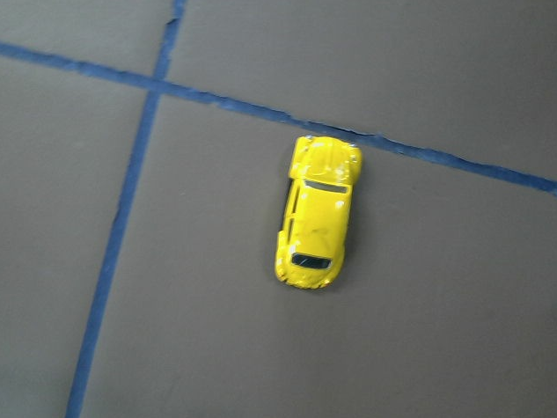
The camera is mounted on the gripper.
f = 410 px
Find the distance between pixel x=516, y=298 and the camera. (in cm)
around 30.5 cm
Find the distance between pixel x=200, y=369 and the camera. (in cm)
around 29.2 cm
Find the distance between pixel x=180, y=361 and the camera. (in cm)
around 29.1 cm
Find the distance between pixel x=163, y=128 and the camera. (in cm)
around 29.7 cm
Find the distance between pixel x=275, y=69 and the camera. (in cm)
around 30.3 cm
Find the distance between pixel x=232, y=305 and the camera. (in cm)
around 29.4 cm
